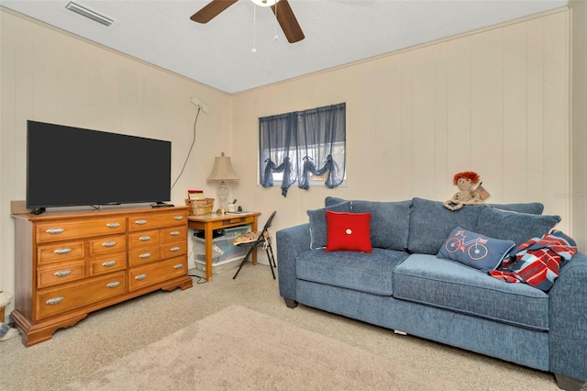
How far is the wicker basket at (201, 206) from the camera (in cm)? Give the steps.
Edges: (186, 205), (214, 202)
Actual size ≈ 36.9 cm
Apparent size = √((214 - 186)² + (205 - 202)²) = 28 px
Focal length ≈ 270 px
Depth = focal length × actual size / apparent size = 270 × 36.9 / 28 = 355.8 cm
